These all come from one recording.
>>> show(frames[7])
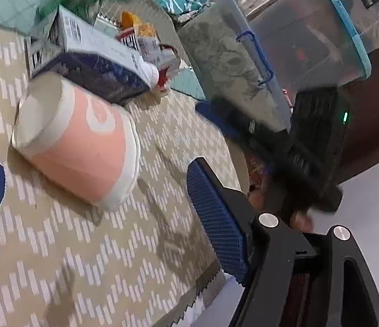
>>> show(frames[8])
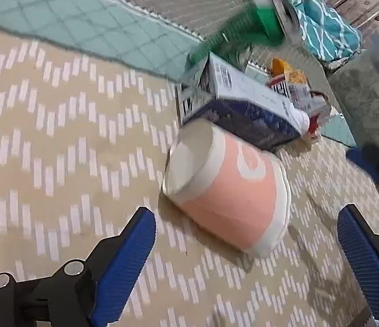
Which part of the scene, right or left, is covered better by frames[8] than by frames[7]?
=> left
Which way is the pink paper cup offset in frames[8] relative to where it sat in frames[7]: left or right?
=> right
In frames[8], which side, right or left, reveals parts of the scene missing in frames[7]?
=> left
